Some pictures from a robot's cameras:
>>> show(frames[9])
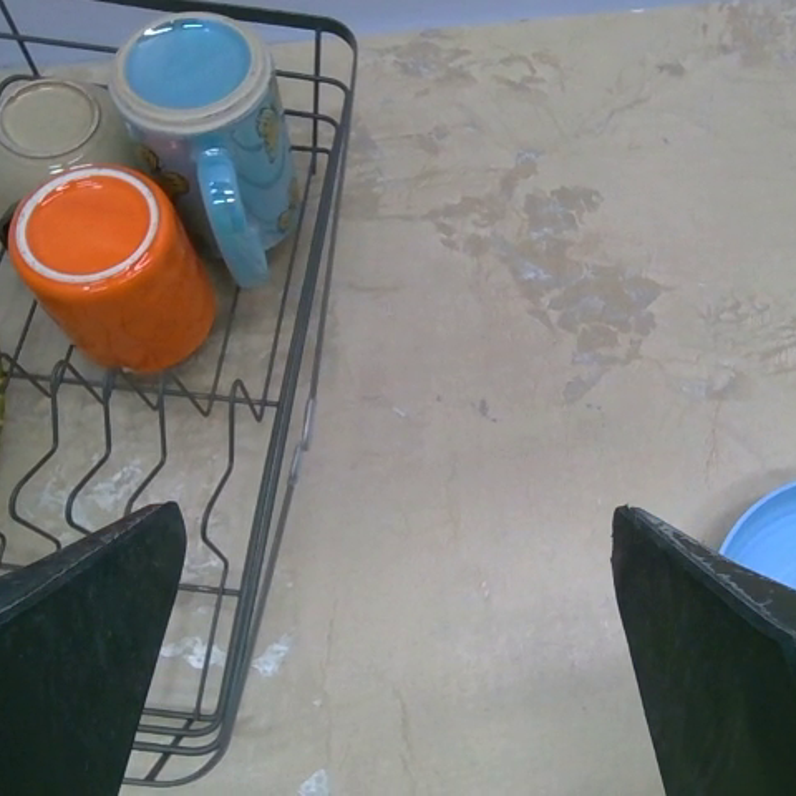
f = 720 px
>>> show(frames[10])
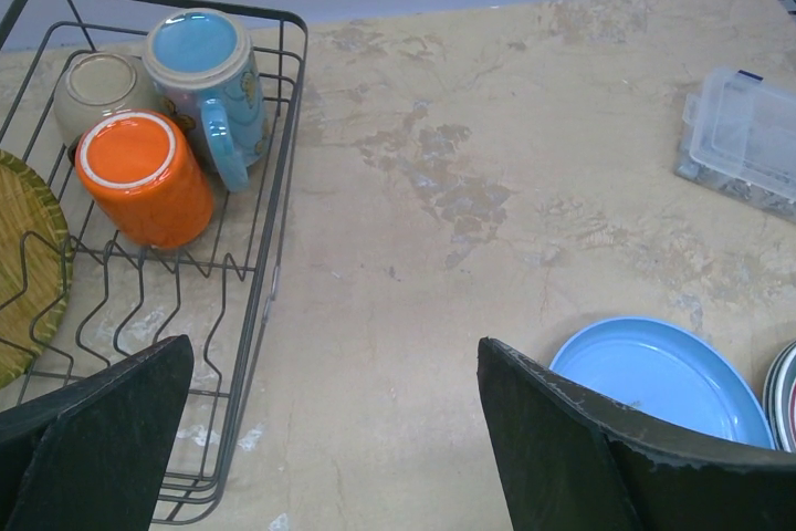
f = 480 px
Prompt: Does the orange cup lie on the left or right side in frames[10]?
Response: Left.

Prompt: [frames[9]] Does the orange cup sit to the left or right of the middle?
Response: Left.

